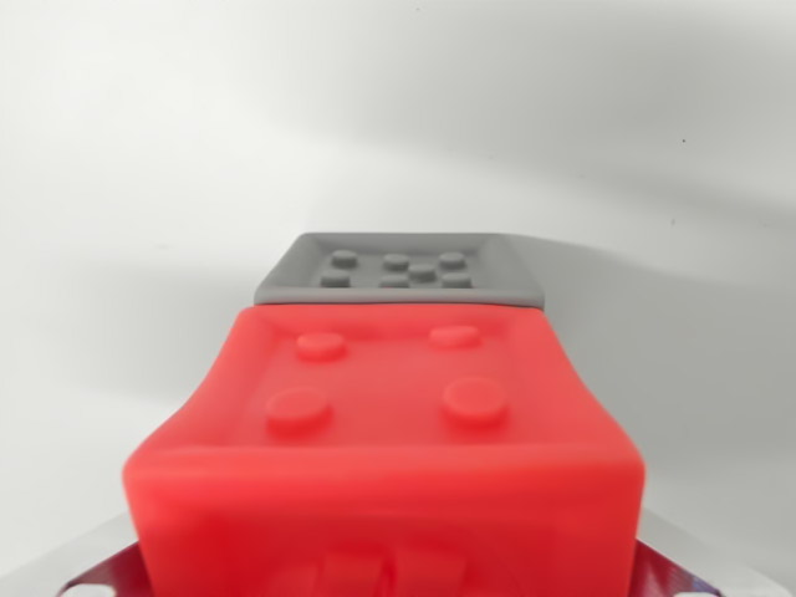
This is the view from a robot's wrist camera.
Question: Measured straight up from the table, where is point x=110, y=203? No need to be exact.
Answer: 0 millimetres.

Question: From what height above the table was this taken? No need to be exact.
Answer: 161 millimetres.

